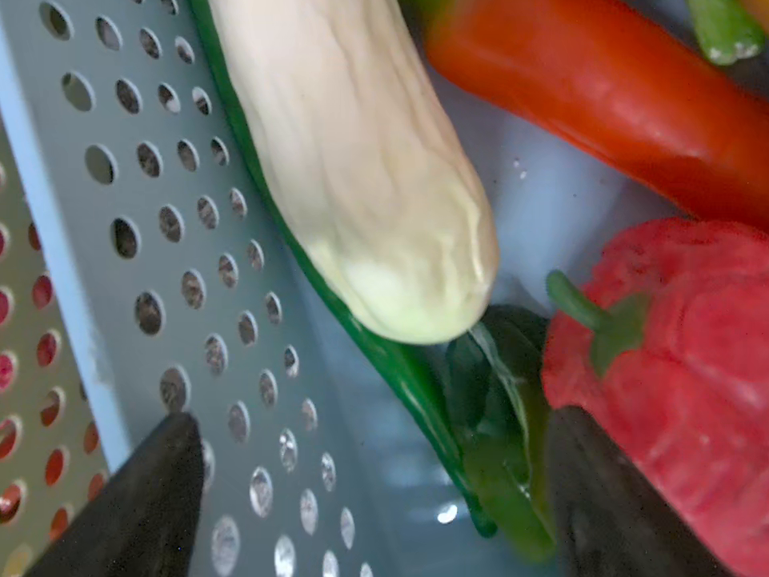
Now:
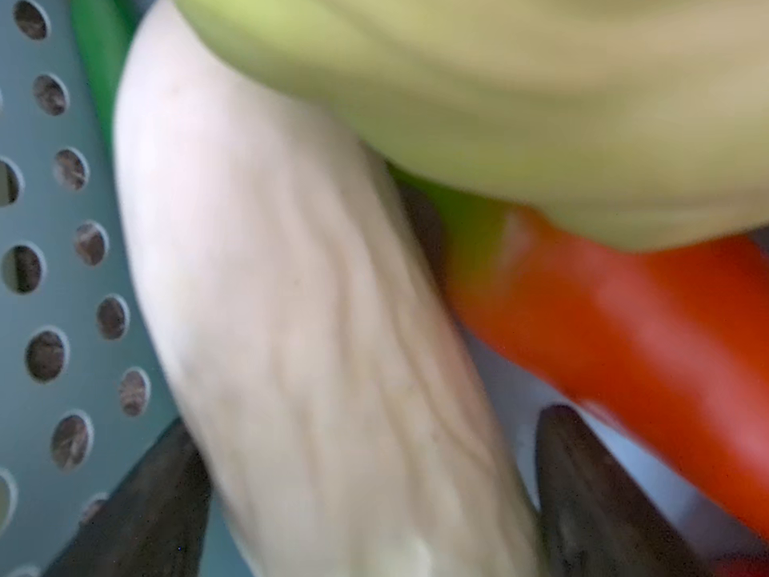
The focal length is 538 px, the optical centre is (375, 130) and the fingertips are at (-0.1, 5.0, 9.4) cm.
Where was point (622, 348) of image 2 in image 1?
[529, 48]
